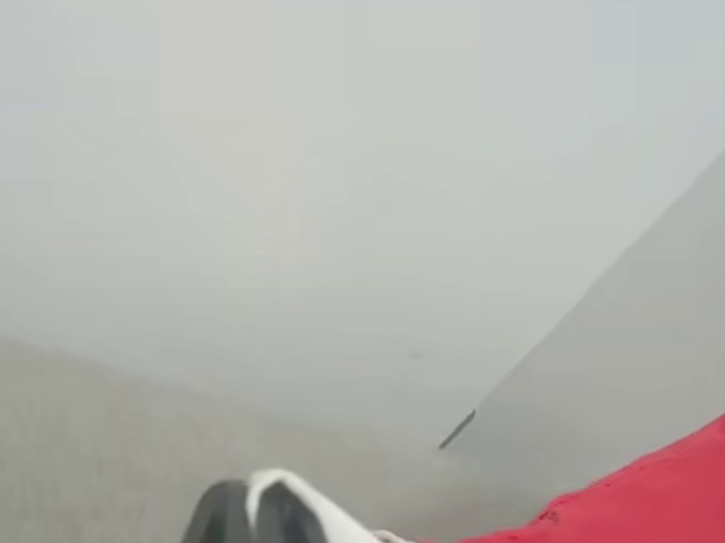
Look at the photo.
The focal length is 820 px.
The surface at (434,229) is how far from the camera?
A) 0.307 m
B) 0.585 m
B
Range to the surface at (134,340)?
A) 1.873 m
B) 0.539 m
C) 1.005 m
B
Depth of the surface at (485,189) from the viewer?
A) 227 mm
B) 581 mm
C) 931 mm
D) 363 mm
B
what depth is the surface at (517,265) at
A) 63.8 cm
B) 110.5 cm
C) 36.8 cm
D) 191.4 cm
A
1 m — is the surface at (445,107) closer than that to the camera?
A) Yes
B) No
A
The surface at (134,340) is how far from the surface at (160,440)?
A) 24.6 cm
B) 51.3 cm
A
